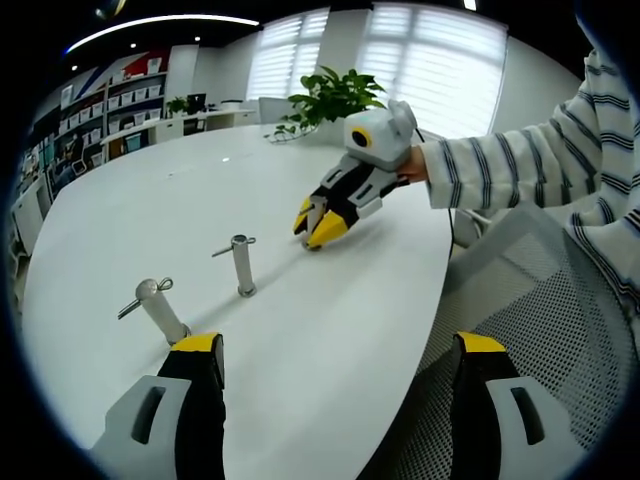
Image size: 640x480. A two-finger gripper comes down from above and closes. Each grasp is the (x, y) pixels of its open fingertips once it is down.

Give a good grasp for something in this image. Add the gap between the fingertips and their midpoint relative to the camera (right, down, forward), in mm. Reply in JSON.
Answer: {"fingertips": [[204, 274], [271, 262]], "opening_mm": 63, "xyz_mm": [-84, 21, 172]}

